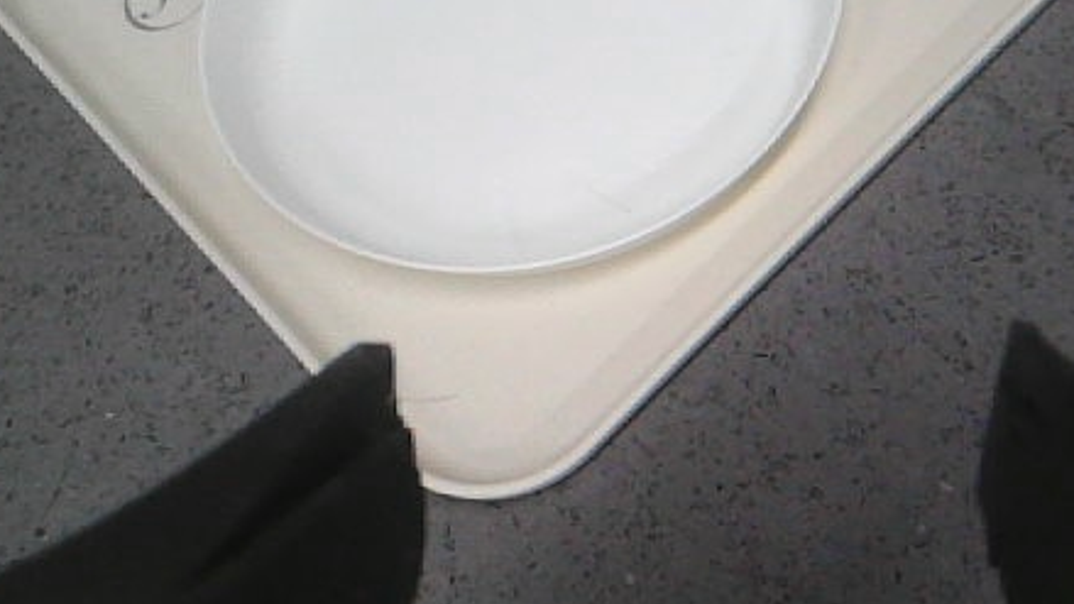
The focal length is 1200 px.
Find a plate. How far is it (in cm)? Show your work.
Location: (522, 15)
Edge pixels: (204, 14), (837, 14)
Span in pixels = 837 - 204 = 633 px
Actual span ~ 18.6 cm
Distance from the camera = focal length * actual span / span in pixels = 1200 * 18.6 / 633 = 35.3 cm
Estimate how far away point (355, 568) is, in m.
0.092
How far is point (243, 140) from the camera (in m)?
0.334
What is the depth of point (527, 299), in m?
0.315
